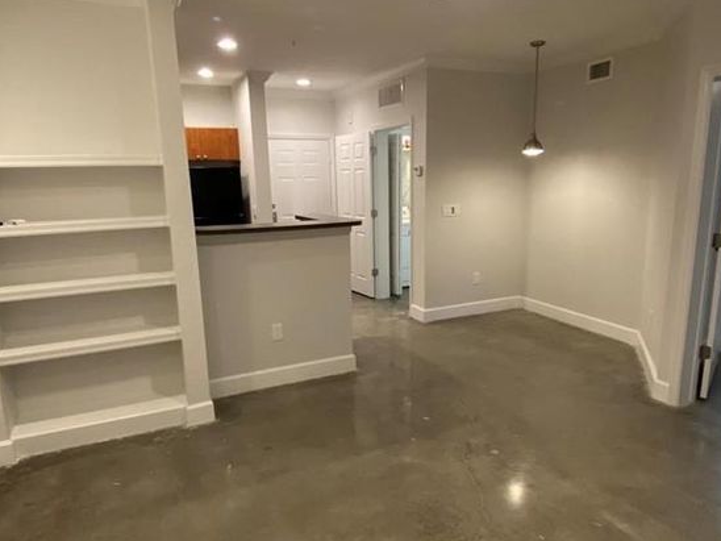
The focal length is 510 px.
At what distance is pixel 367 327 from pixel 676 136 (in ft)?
10.3

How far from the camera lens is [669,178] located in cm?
353

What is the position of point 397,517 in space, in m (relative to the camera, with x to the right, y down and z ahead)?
(0.17, 1.12, 2.26)

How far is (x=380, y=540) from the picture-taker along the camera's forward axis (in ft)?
6.96

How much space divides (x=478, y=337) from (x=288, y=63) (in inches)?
125

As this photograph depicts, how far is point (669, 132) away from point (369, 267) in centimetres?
359

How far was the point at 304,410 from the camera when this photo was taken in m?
3.35

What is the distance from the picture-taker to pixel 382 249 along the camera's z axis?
614cm

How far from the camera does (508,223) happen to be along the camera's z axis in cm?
541

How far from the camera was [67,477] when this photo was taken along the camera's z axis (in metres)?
2.69

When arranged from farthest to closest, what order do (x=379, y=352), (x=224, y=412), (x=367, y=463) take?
1. (x=379, y=352)
2. (x=224, y=412)
3. (x=367, y=463)

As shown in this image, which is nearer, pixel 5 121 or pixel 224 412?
pixel 5 121

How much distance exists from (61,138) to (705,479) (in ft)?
12.7

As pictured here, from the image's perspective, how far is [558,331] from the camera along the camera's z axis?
486 centimetres

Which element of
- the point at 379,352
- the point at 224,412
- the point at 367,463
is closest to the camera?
the point at 367,463

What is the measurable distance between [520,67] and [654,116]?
150 cm

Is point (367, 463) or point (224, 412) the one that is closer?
point (367, 463)

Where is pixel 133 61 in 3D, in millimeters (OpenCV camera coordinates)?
(-1303, -1206, 3004)

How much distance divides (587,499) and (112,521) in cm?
219

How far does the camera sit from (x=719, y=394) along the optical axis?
11.1 feet

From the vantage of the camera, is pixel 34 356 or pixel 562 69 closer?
pixel 34 356

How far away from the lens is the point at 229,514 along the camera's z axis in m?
2.33

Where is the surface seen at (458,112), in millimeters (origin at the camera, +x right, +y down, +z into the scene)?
(961, -1525, 4910)
